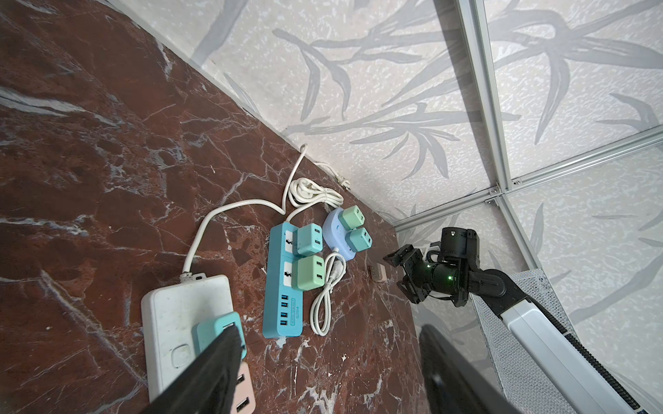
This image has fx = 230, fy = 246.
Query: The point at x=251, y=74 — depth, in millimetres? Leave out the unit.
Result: 437
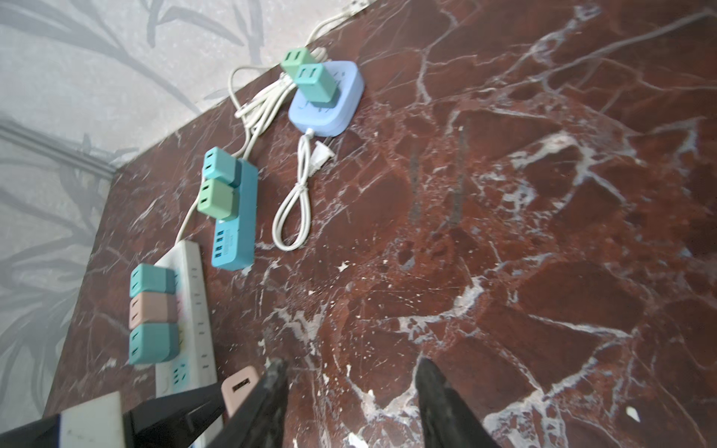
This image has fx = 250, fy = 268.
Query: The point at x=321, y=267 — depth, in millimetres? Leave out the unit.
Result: 310
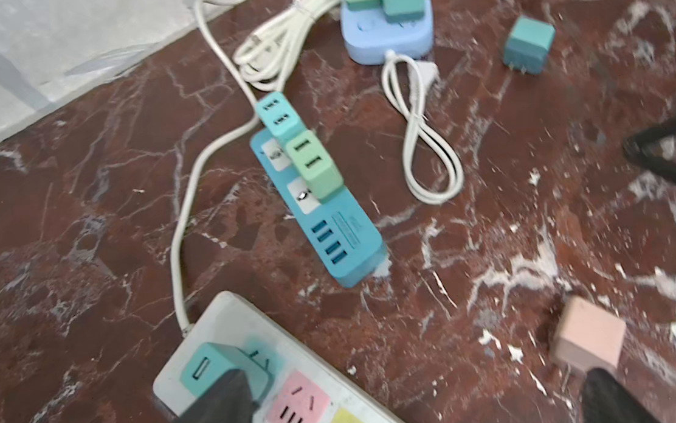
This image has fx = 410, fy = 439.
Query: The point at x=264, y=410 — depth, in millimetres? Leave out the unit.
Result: 318
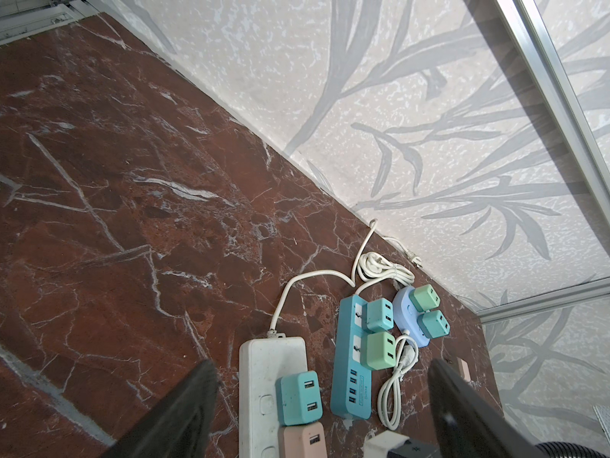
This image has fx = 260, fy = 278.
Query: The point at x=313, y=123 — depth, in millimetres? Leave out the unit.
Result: 499
